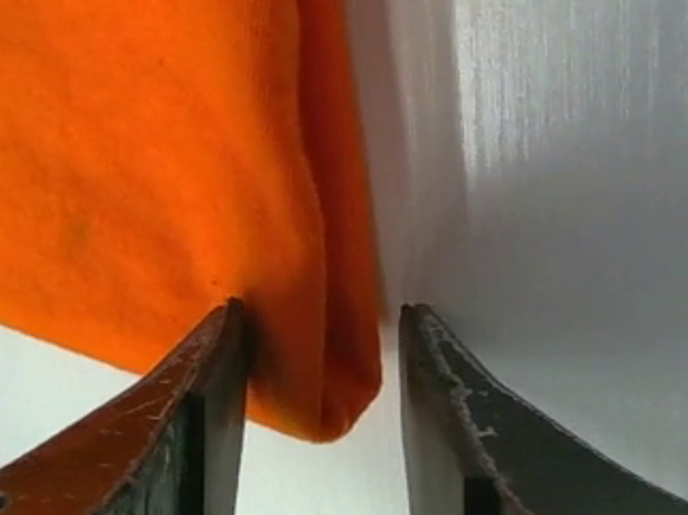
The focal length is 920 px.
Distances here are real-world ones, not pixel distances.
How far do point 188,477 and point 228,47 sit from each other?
75 millimetres

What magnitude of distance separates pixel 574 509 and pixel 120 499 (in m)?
0.04

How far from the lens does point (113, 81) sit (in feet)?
0.52

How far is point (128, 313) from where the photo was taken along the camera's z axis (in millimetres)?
179

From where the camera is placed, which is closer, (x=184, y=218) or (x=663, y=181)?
(x=663, y=181)

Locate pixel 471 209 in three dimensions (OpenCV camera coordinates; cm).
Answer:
(1.9, -0.7, 13.7)

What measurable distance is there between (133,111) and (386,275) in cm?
5.2

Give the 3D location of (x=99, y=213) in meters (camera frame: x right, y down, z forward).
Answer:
(-0.046, -0.008, 0.172)

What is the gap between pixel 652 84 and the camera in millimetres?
115

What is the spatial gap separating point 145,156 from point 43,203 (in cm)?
3.5

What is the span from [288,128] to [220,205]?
0.067ft

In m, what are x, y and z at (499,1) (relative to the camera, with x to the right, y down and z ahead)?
(0.021, -0.035, 0.123)

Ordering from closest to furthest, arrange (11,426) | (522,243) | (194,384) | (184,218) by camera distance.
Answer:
(194,384) → (522,243) → (184,218) → (11,426)

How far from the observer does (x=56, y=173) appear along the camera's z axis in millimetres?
176

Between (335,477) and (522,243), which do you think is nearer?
(522,243)

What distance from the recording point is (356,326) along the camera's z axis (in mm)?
151

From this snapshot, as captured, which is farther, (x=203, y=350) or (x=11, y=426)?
(x=11, y=426)

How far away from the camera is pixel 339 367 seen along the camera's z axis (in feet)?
0.50

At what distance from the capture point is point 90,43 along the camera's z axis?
15.9cm

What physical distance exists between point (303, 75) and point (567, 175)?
1.66 inches

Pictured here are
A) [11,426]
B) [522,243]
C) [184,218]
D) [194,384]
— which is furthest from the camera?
[11,426]

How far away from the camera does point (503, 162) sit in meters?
0.13

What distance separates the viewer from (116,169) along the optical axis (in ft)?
0.54
